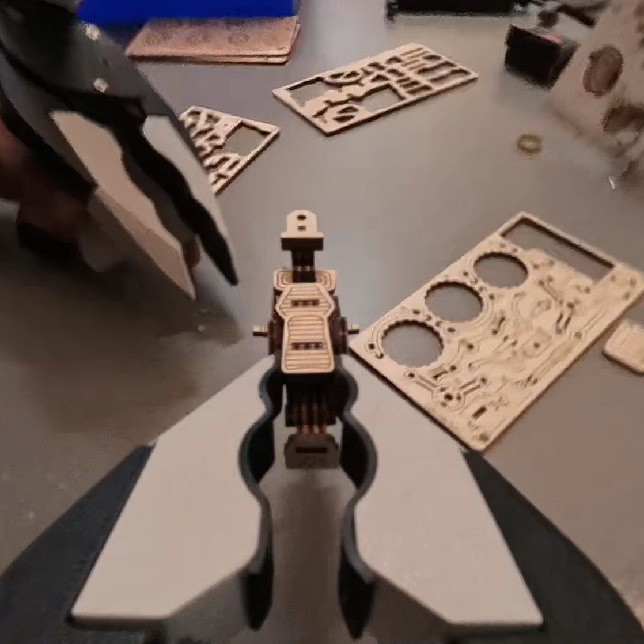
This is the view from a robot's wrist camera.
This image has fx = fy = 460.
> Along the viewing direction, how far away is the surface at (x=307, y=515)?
7.7 inches
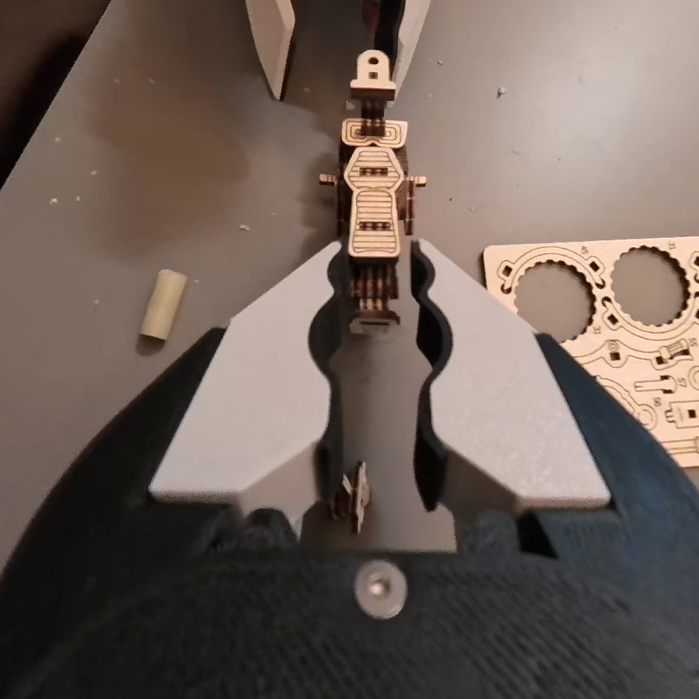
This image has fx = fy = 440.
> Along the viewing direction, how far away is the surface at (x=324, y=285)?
4.2 inches
